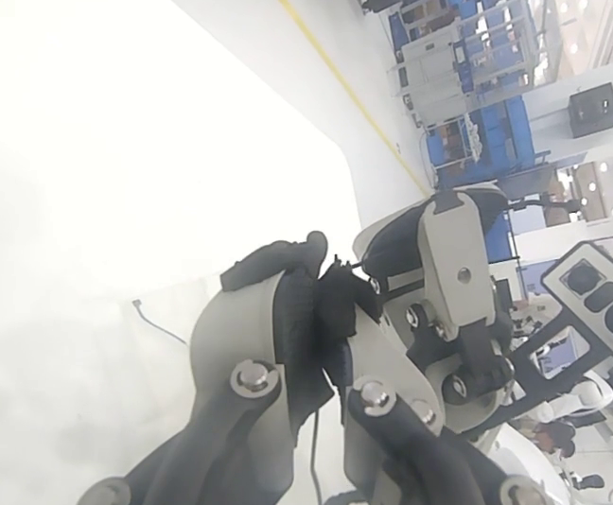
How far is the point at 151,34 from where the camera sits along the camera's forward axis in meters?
0.416

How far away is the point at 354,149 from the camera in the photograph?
10.917ft

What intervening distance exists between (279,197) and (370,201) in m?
2.952

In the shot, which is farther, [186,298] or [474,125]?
[474,125]

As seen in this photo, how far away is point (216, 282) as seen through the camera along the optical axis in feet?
1.320

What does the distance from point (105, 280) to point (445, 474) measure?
27.5 cm

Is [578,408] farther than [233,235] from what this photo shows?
Yes

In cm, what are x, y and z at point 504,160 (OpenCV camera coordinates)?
(255.5, -114.6, 538.4)

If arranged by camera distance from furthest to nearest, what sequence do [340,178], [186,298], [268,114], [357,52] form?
1. [357,52]
2. [340,178]
3. [268,114]
4. [186,298]

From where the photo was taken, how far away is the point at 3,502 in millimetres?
204

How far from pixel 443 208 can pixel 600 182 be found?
718.5cm

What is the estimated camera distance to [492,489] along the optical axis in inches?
2.82

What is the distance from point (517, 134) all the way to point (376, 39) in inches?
84.28

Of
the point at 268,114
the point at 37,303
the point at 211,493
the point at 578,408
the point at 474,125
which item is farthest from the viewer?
the point at 474,125

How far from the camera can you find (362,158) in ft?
11.469

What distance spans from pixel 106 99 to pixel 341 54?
3.478 m

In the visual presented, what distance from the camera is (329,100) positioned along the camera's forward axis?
119.01 inches

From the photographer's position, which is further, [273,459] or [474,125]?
[474,125]

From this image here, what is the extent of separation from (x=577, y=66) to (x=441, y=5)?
196.9 centimetres

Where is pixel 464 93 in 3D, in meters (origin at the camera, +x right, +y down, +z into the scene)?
(2.006, -1.955, 5.363)

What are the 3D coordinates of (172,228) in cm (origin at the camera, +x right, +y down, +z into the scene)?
(-11.2, -1.8, 36.8)

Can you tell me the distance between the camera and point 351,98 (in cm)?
349.2

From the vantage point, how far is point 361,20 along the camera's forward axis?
14.182 ft
